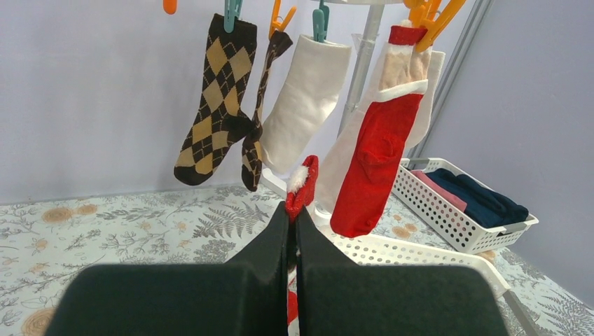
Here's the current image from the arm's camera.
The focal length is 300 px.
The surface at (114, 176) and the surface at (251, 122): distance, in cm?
30.2 cm
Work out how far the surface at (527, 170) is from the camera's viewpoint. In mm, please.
729 mm
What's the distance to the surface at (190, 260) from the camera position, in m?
0.472 m
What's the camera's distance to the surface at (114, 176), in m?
0.561 m
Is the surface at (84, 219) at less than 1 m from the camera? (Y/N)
Y
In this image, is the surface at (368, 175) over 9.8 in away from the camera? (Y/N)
Y
